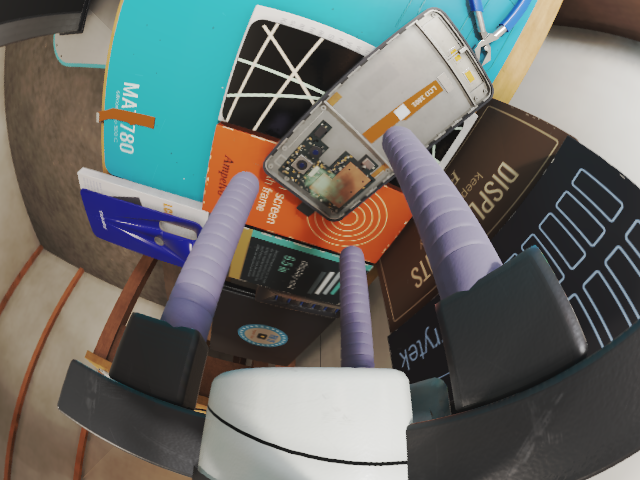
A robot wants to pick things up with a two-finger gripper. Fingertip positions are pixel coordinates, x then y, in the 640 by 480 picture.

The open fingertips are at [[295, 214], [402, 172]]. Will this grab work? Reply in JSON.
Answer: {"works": true}

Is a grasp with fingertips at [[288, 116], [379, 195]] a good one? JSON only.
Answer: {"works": true}

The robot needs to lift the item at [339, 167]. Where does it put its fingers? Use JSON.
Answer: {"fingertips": [[322, 70], [352, 98]]}

